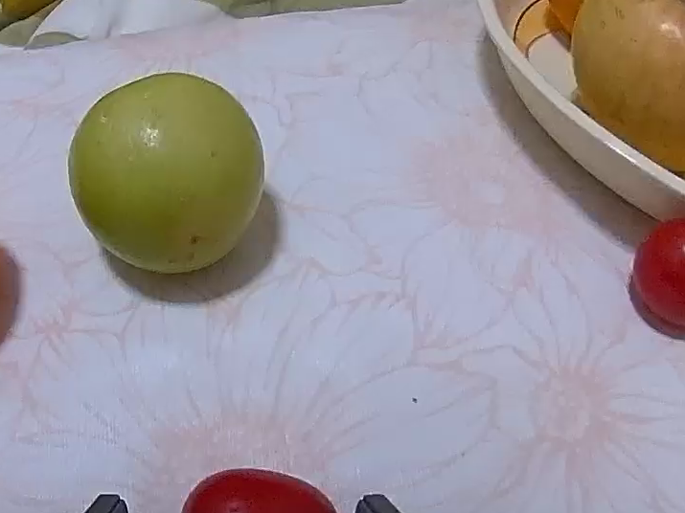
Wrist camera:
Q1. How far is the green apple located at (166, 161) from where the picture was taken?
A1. Around 17.7 cm.

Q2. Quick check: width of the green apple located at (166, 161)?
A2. Around 5.2 cm.

